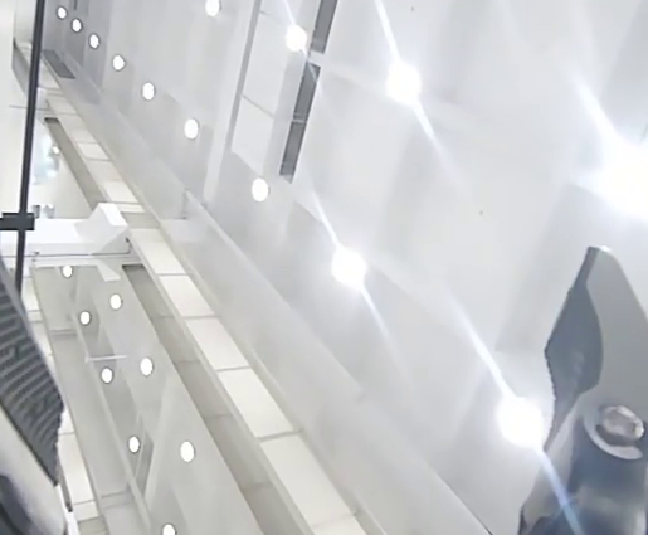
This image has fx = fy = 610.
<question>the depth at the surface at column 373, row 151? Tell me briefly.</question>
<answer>Roughly 5.51 m.</answer>
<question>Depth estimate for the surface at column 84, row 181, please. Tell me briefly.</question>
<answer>8.68 m or so.</answer>
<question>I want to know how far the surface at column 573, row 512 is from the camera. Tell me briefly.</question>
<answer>Its depth is about 0.08 m.</answer>
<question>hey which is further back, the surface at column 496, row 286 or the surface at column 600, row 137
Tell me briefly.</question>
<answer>the surface at column 496, row 286</answer>
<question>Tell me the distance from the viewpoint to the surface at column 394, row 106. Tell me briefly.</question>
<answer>The surface at column 394, row 106 sits about 5.24 m away.</answer>
